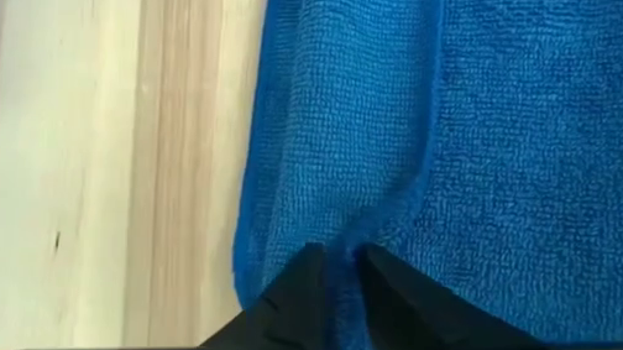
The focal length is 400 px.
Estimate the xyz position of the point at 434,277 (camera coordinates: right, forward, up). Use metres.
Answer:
(0.031, 0.101, -0.026)

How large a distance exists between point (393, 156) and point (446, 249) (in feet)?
0.09

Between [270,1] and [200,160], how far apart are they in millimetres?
56

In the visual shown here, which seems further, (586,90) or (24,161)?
(24,161)

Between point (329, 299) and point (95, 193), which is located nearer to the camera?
point (329, 299)

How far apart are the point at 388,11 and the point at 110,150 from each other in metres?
0.10

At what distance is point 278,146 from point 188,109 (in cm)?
3.5

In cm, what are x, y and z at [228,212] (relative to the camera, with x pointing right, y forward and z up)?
(-2.6, 12.4, -1.1)

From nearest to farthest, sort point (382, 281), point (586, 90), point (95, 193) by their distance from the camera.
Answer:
point (382, 281) < point (586, 90) < point (95, 193)

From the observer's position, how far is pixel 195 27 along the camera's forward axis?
138 mm

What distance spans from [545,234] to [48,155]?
0.16 m

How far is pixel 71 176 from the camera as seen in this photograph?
13.7cm

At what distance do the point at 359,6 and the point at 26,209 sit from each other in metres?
0.13

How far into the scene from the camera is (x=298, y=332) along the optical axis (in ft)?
0.20

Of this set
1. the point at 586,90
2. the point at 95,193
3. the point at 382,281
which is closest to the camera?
the point at 382,281

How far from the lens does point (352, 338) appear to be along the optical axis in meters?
0.10

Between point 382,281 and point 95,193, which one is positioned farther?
point 95,193

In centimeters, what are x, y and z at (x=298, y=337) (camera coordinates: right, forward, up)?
(-0.2, 5.9, -2.4)

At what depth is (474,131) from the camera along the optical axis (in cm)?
10.7

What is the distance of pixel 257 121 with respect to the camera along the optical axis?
126mm

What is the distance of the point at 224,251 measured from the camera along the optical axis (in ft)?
0.40

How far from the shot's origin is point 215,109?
0.431 ft

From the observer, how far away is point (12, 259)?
13.5cm
